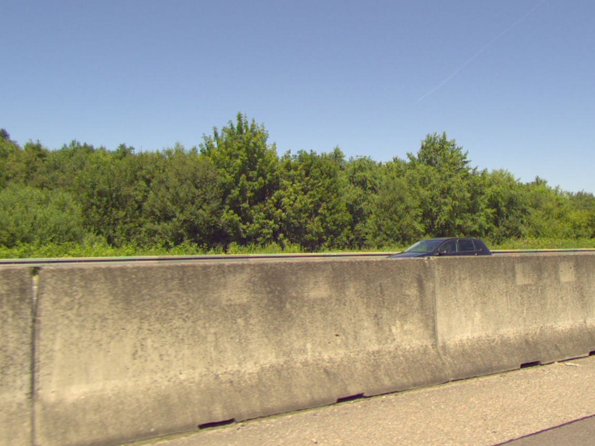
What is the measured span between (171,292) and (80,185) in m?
37.4

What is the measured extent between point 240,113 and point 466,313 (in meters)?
38.4

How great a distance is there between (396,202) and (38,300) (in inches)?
1878

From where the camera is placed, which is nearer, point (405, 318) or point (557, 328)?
point (405, 318)

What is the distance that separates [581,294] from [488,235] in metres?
56.2

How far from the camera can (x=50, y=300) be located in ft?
11.5

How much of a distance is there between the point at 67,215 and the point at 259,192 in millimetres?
15880

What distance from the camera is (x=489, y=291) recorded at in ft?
18.3

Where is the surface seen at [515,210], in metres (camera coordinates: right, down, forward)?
(24.92, -1.42, 58.40)

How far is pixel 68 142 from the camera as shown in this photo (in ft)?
234

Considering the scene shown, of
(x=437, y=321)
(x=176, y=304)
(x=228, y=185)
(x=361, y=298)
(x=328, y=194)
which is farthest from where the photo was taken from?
(x=328, y=194)

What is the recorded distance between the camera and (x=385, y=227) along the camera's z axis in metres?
49.5

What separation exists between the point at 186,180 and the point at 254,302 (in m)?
36.2

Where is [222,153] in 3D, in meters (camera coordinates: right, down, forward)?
(-5.97, -5.41, 41.83)

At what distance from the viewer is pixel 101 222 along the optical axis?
37013 millimetres

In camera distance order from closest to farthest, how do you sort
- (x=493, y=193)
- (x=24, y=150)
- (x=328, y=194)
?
(x=328, y=194) → (x=493, y=193) → (x=24, y=150)

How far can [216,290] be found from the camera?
13.5 feet

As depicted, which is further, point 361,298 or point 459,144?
point 459,144

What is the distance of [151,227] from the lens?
134ft

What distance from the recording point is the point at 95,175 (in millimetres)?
37153

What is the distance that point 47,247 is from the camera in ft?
73.8

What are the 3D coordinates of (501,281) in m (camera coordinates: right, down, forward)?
(2.24, 0.62, 5.63)

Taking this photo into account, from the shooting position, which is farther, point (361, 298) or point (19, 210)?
point (19, 210)
